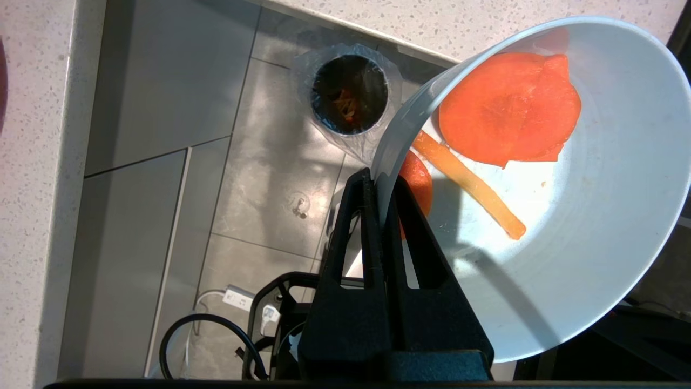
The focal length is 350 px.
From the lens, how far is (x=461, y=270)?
0.183 m

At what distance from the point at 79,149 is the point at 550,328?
422 millimetres

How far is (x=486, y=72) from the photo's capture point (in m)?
0.120

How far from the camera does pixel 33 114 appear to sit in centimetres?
32.0

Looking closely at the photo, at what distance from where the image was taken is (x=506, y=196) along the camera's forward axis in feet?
0.552

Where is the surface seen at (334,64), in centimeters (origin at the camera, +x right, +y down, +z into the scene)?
(-2.9, -32.5, 84.6)

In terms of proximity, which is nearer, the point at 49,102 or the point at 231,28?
the point at 49,102

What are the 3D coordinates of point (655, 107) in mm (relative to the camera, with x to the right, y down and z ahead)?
(111, -33, 125)

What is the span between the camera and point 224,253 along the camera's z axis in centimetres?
124.3

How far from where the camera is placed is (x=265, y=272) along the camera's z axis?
4.163ft

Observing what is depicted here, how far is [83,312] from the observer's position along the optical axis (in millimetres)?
477

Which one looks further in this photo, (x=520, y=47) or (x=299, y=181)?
(x=299, y=181)

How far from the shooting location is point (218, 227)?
1.218 metres

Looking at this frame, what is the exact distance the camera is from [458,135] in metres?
0.134

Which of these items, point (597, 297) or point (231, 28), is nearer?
point (597, 297)

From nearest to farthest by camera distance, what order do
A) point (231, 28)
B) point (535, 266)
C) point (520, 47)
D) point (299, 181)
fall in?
point (520, 47)
point (535, 266)
point (231, 28)
point (299, 181)

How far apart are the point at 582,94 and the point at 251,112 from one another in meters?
1.088

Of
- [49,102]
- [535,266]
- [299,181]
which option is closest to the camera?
[535,266]

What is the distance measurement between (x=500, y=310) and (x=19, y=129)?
42.2 centimetres

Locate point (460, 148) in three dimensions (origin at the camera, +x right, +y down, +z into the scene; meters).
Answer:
(0.045, -0.020, 0.138)

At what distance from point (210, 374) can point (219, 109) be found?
3.451 ft

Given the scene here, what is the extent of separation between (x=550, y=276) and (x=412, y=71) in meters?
1.056

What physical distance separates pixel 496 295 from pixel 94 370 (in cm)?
65.1
